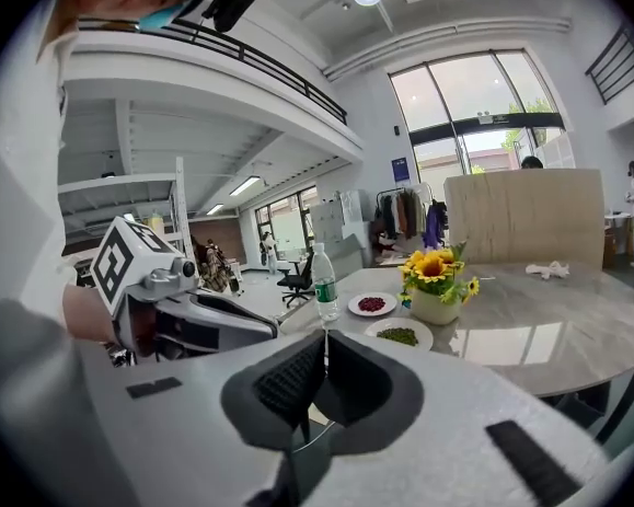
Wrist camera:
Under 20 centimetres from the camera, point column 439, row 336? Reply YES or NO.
NO
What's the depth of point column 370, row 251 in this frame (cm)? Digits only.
315.3
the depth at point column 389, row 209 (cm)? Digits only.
276.3
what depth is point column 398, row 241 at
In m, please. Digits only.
2.894
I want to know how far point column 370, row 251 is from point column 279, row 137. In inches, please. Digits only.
100.0
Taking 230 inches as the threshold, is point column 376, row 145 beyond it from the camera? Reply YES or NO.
NO
